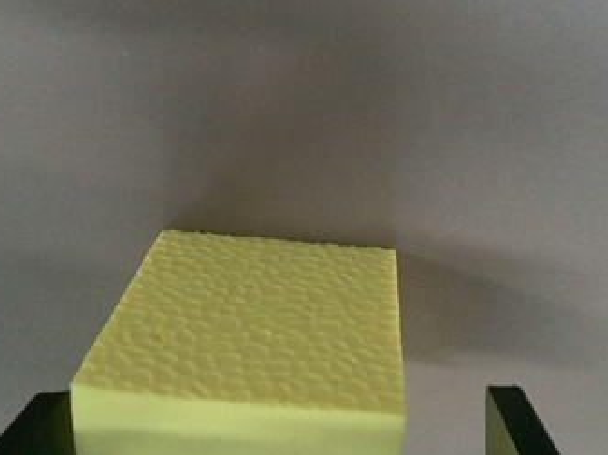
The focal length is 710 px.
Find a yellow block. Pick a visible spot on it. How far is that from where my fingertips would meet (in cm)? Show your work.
Where the fingertips would meet: at (281, 401), depth ~ 16.4 cm
Yellow block: at (240, 379), depth ~ 12.6 cm
Forward = object depth - fingertip depth = 12.6 - 16.4 = -3.8 cm
Right of the fingertips ~ -0.5 cm
Down from the fingertips ~ -1.8 cm
Distance = sqrt(forward**2 + right**2 + down**2) = sqrt((-3.8)**2 + (-0.5)**2 + (-1.8)**2) = 4.2 cm
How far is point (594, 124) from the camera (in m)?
0.161
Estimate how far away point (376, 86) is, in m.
0.161
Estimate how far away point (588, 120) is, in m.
0.161
